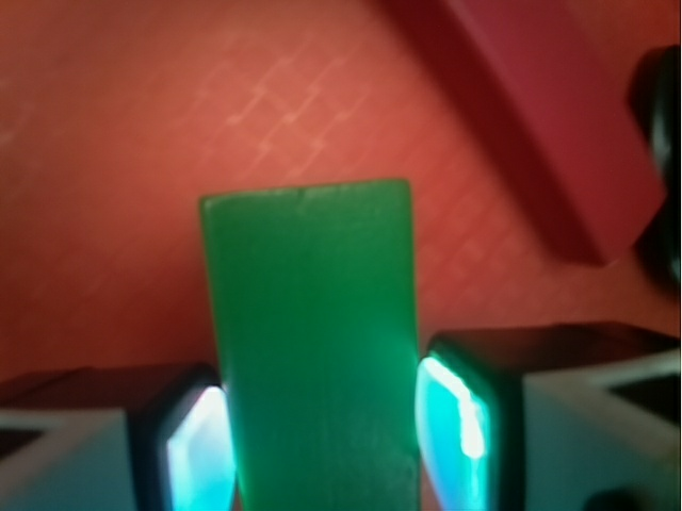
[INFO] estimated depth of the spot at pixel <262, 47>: 2.8 inches
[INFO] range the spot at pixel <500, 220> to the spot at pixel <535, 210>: 0.3 inches
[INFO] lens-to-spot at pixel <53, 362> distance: 2.8 inches
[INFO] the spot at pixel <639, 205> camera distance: 3.0 inches
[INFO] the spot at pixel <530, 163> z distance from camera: 3.0 inches
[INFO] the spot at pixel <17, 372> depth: 2.7 inches
